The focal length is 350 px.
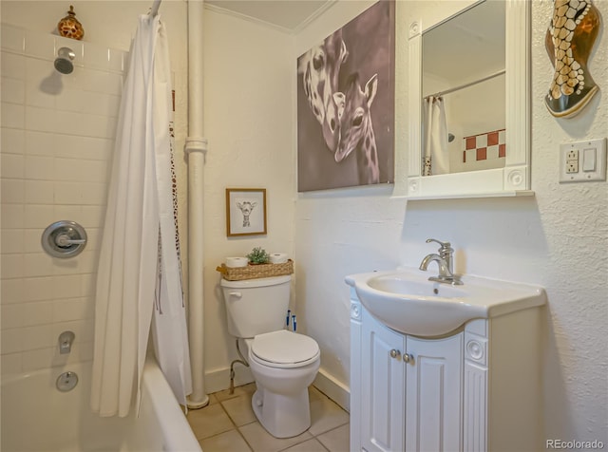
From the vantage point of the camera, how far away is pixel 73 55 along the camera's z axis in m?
1.67

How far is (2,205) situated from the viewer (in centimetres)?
157

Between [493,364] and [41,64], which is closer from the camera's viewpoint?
[493,364]

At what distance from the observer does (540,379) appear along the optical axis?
3.90ft

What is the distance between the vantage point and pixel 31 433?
152 cm

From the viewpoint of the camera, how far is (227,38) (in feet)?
7.36

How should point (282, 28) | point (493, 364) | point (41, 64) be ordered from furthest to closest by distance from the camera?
point (282, 28) → point (41, 64) → point (493, 364)

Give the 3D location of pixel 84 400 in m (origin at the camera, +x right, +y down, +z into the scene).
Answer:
(-1.03, 0.82, 1.64)

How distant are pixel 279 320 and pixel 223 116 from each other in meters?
1.34

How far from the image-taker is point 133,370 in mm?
1502

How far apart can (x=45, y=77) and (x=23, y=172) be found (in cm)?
46

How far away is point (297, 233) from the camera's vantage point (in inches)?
97.3

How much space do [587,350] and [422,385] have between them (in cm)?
51

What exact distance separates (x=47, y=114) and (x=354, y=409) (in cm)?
193

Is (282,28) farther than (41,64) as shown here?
Yes

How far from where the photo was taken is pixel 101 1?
6.12 ft

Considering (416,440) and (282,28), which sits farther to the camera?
(282,28)

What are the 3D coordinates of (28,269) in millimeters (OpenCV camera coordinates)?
(-1276, 200, 1621)

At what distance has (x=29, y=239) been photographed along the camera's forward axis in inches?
63.7

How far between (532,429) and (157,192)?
1.63m

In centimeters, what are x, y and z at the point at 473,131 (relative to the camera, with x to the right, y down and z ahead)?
(67, -37, 138)

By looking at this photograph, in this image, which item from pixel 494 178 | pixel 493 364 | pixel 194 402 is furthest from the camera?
pixel 194 402

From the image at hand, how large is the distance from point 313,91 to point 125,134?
118cm
